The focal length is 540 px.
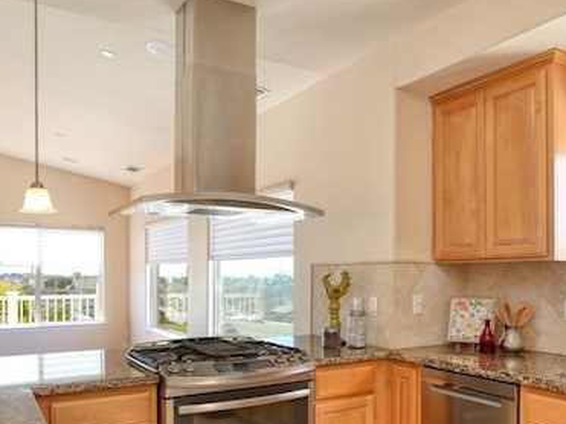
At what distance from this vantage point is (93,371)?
7.92ft

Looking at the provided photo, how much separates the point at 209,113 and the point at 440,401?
1844 mm

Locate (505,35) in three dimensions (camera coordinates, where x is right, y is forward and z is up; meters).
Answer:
(1.03, 2.46, 0.81)

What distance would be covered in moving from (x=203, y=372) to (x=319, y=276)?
1512mm

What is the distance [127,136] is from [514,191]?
410cm

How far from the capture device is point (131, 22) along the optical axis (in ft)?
10.1

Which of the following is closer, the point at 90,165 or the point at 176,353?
the point at 176,353

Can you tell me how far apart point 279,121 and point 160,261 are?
3294 mm

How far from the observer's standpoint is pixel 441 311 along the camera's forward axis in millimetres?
3168

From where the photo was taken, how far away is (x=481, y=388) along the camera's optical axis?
2.35 metres

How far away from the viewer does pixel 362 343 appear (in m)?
3.09

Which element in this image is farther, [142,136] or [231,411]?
[142,136]

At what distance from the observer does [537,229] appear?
2534 mm

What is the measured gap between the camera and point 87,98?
15.4ft

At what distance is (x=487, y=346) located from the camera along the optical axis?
9.34 feet

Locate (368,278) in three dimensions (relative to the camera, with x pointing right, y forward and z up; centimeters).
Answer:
(53, 326, -41)

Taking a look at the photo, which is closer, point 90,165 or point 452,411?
point 452,411

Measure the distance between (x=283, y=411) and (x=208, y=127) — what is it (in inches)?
56.8

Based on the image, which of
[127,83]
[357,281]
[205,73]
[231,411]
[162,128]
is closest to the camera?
[231,411]

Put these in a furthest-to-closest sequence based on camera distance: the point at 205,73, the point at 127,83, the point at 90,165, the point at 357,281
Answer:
1. the point at 90,165
2. the point at 127,83
3. the point at 357,281
4. the point at 205,73

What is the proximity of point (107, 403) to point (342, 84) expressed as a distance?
2.40 metres

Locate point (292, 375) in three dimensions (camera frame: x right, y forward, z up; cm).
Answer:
(5, 254, -78)

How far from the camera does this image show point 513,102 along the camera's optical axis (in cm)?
271
